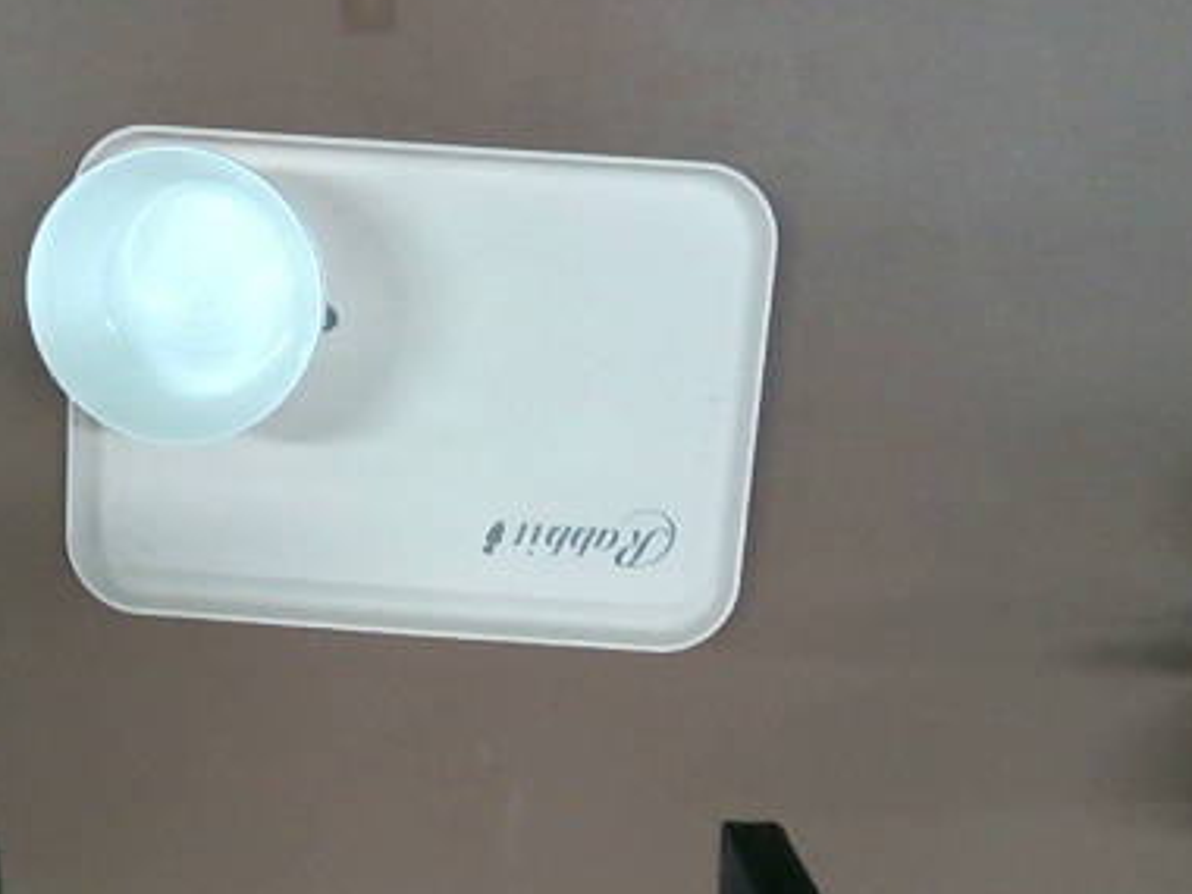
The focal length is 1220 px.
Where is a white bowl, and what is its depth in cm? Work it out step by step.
Location: (177, 305)
Edge pixels: (26, 294), (324, 294)
Size in pixels = 324 - 26 = 298 px
True size ≈ 12.1 cm
Distance from the camera = focal length * true size / size in pixels = 1220 * 12.1 / 298 = 49.5 cm
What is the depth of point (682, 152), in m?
0.527
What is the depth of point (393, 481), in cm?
55.3
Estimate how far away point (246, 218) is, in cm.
51.4
